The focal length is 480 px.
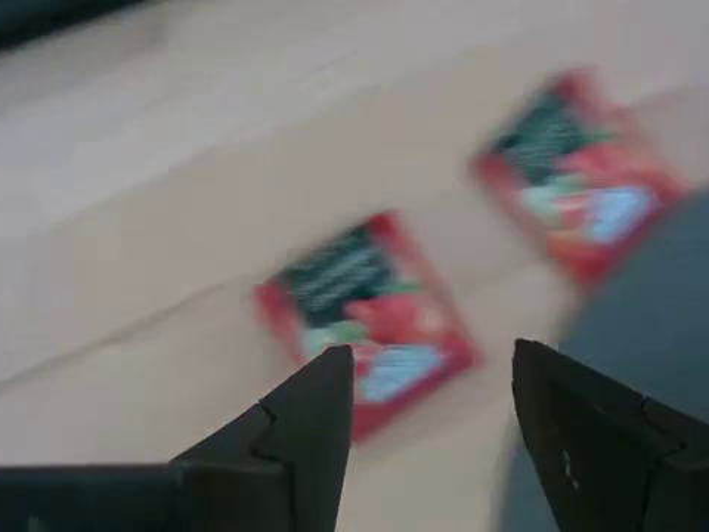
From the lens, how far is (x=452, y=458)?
0.197 meters

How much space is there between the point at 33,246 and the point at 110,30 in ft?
0.291

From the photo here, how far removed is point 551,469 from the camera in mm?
82

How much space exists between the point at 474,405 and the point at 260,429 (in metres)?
0.150

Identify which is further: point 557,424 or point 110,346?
point 110,346

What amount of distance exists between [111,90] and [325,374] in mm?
164

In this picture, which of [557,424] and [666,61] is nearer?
[557,424]

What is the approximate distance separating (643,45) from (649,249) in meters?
0.090

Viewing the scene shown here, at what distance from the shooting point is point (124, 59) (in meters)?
0.193

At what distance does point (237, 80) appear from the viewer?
0.640ft

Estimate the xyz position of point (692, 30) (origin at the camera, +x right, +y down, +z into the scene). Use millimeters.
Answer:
(152, -106, 204)

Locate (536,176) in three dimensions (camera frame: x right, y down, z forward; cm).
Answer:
(7.8, -3.8, 20.0)

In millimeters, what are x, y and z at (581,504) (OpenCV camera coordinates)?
(36, 38, 72)

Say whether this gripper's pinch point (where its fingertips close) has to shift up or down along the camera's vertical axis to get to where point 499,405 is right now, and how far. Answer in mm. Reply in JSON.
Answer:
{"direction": "down", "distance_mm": 39}

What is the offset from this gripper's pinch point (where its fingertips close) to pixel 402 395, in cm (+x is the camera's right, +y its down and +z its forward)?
(0.3, 3.3, 8.7)

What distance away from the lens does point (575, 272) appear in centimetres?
20.0

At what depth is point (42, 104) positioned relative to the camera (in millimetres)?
191

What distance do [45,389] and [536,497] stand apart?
203 millimetres

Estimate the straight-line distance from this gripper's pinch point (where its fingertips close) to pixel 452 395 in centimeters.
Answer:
9.8

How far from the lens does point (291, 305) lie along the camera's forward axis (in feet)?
0.637

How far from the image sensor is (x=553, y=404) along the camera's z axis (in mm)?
80

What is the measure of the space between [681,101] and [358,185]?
15.0cm

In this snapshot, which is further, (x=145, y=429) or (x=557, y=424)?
(x=145, y=429)

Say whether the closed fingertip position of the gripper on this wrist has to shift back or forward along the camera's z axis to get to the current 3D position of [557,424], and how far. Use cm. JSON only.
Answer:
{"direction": "back", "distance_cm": 2.9}

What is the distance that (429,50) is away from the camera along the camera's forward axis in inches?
7.83
